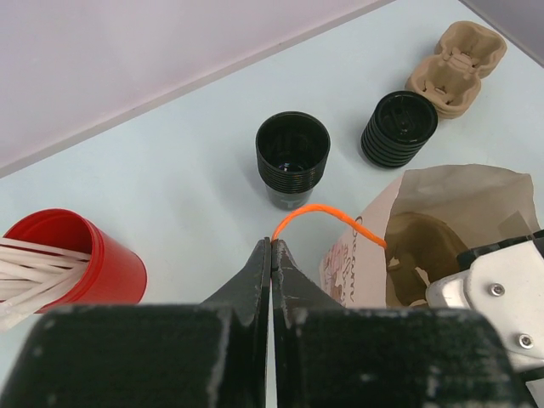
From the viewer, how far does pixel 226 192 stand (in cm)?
52.9

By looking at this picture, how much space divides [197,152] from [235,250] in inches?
7.24

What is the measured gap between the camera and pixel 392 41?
662 millimetres

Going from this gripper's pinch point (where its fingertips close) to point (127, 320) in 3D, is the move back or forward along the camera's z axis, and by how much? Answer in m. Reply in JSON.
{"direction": "back", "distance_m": 0.116}

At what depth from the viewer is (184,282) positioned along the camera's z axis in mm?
472

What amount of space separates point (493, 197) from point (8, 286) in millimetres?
450

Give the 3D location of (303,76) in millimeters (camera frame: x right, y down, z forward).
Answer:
(53, -245, 625)

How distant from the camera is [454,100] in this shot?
0.550 metres

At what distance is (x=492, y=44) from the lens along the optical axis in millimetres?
581

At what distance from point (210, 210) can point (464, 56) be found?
1.667 feet

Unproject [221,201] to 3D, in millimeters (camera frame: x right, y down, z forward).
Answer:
(-84, -9, 523)

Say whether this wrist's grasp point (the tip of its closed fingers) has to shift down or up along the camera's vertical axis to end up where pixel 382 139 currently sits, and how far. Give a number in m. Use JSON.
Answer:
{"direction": "up", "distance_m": 0.115}

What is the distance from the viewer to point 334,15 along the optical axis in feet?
2.285

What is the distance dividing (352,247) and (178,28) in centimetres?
47.8

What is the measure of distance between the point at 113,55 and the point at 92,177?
19.5cm

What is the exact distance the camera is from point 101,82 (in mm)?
537

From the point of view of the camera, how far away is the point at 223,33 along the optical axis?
588 mm

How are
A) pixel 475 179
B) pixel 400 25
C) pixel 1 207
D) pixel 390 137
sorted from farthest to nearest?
pixel 400 25 → pixel 1 207 → pixel 390 137 → pixel 475 179

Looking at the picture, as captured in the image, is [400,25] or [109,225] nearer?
[109,225]

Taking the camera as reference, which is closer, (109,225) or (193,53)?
(109,225)

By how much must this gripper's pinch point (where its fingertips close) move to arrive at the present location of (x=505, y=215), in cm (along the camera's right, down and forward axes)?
(18.0, -1.1, 10.5)

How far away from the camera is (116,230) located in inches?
19.81

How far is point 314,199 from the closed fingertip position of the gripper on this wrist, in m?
0.381

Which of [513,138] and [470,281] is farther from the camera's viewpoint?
[513,138]

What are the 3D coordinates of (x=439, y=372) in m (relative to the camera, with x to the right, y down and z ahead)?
(0.015, 0.015, 0.030)

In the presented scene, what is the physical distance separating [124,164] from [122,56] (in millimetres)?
170

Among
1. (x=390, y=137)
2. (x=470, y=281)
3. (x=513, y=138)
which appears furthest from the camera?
(x=513, y=138)
